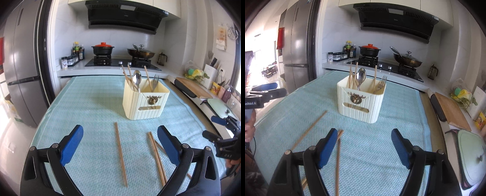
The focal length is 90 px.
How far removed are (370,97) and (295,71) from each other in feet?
4.200

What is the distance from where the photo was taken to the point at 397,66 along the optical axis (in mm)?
1036

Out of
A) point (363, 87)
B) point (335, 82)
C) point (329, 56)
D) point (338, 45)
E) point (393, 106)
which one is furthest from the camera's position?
point (338, 45)

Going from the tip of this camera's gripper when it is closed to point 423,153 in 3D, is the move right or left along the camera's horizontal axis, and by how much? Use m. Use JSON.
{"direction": "right", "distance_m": 0.050}

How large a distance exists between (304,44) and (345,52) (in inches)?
20.42

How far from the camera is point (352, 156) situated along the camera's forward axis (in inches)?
9.10

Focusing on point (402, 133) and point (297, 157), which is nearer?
point (297, 157)

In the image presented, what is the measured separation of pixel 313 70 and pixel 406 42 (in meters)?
1.157

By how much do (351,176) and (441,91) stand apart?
2.890 ft

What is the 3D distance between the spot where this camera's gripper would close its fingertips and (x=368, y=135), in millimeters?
181

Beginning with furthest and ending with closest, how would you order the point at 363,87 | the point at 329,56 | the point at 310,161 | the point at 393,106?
1. the point at 329,56
2. the point at 393,106
3. the point at 363,87
4. the point at 310,161

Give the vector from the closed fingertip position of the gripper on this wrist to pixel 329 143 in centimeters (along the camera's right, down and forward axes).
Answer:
(-3.7, 0.4, -4.4)

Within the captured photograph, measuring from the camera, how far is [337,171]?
0.184 metres

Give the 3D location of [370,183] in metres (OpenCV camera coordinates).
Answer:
(0.017, 0.199, 0.169)

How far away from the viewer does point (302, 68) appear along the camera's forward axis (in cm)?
88.0

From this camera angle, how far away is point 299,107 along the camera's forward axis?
1.196ft

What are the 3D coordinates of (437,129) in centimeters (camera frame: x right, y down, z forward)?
(36.1, 12.4, 33.3)

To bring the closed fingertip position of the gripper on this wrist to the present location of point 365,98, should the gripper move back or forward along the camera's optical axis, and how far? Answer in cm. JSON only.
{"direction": "forward", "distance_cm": 15.4}

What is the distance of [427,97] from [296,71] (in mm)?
1521

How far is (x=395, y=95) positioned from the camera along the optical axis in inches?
21.34

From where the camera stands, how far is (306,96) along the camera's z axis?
1.435 ft

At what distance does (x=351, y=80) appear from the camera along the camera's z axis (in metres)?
0.375

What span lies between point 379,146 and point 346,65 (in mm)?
728

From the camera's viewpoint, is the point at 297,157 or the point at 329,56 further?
the point at 329,56

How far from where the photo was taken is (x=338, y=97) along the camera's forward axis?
315 mm

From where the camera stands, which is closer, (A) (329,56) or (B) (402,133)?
(B) (402,133)

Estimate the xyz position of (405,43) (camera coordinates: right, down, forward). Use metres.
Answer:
(0.530, -0.782, 0.909)
